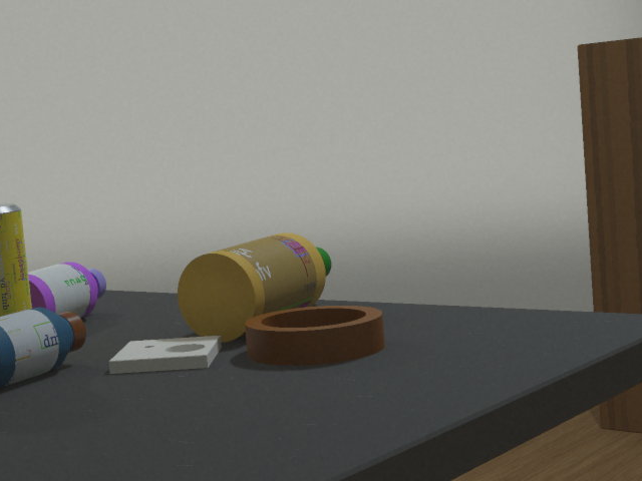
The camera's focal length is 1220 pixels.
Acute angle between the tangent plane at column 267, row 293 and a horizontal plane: 90 degrees
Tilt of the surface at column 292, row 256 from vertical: 36 degrees
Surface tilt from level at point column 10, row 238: 90 degrees
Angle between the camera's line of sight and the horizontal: 6 degrees
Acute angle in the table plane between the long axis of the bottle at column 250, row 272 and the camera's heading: 26 degrees
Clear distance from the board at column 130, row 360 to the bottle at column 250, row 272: 1.6 cm
